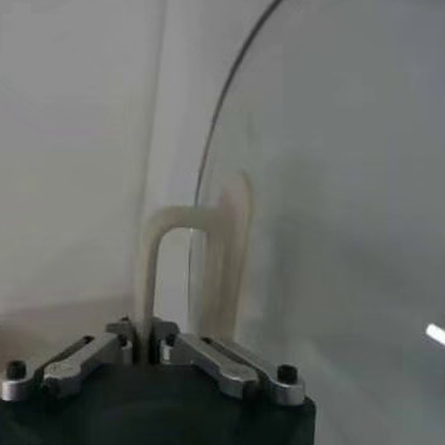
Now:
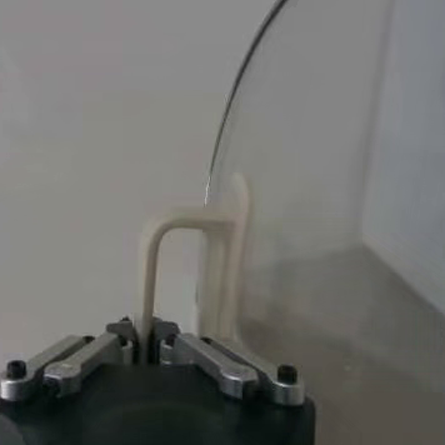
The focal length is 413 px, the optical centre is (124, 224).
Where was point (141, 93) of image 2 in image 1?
out of view
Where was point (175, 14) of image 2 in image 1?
out of view
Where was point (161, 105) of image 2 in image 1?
out of view
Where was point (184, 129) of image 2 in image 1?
out of view
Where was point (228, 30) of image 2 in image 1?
out of view
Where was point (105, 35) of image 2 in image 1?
out of view
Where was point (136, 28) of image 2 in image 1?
out of view
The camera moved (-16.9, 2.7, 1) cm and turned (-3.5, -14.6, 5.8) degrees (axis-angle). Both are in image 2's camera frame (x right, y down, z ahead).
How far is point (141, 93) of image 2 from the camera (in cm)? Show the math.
Same point in image 1: out of view, so can't triangulate
Depth by eye ≈ 49.2 cm
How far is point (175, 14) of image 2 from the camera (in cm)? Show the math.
Same point in image 1: out of view, so can't triangulate
Depth by eye ≈ 45.5 cm
